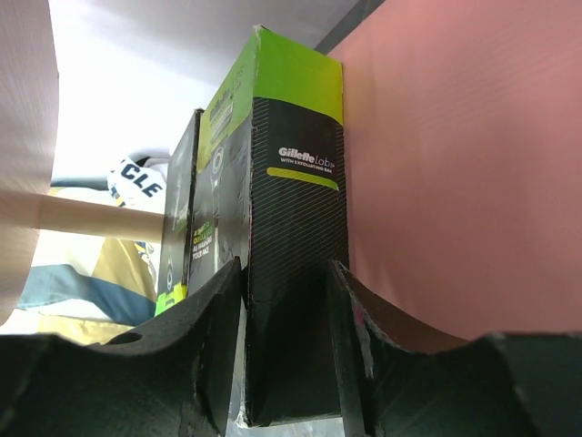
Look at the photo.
Question: Given pixel x=312, y=154 and pixel x=237, y=354, return the one closer to the camera.
Answer: pixel x=237, y=354

Question: What depth would a depth sensor at the camera report for pixel x=489, y=26, in inches?
Answer: 4.8 inches

Question: Along the viewing direction, how far away is pixel x=382, y=173, in inches?
Answer: 6.2 inches

Question: Give the depth of pixel x=410, y=312 relative to the camera. I need it in inches.
Answer: 5.2 inches

Question: Is pixel x=564, y=69 set back farther from the camera than pixel x=282, y=150? Answer yes or no.
Answer: no

Question: What distance separates pixel x=282, y=150 from pixel x=410, y=312, in inches?
Answer: 3.4 inches

